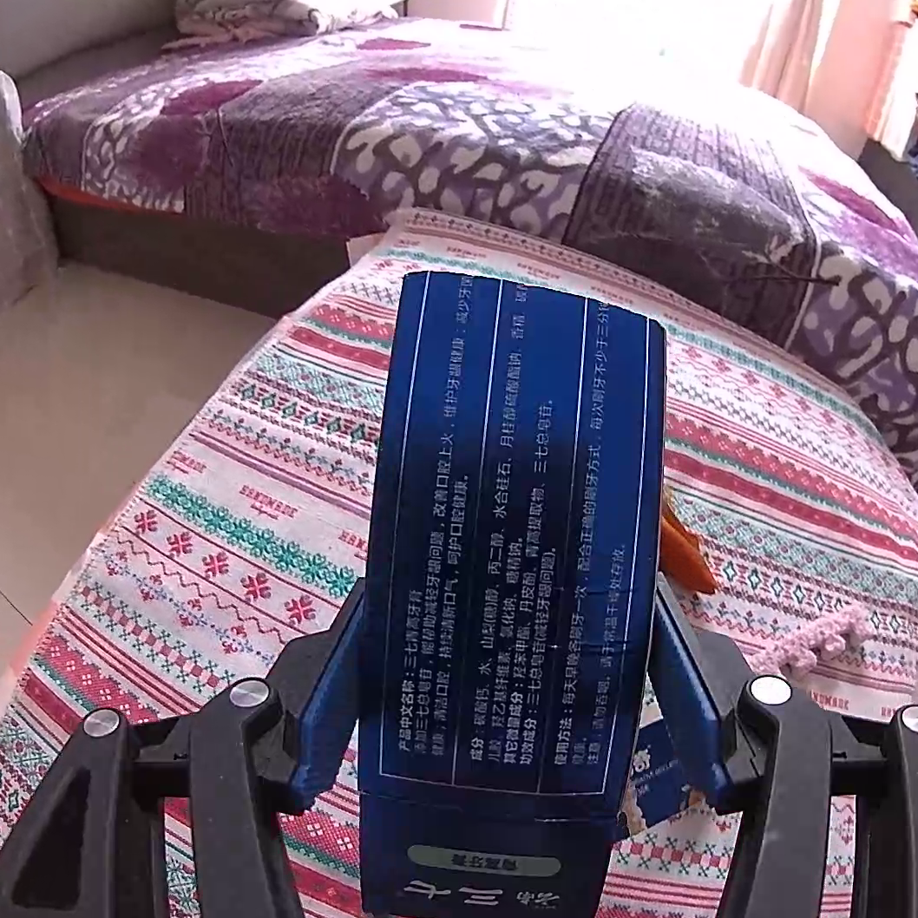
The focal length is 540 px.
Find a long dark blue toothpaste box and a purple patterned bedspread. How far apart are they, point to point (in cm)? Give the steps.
Long dark blue toothpaste box: at (518, 463), depth ≈ 10.0 cm
Purple patterned bedspread: at (705, 189), depth ≈ 49.4 cm
Gap across the image ≈ 35.4 cm
Depth gap = 49.4 − 10.0 = 39.4 cm
Distance = √(gap across the image² + depth gap²) = √(35.4² + 39.4²) = 53.0 cm
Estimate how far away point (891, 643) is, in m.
0.285
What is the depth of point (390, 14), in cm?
142.8
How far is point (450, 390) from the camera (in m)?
0.101
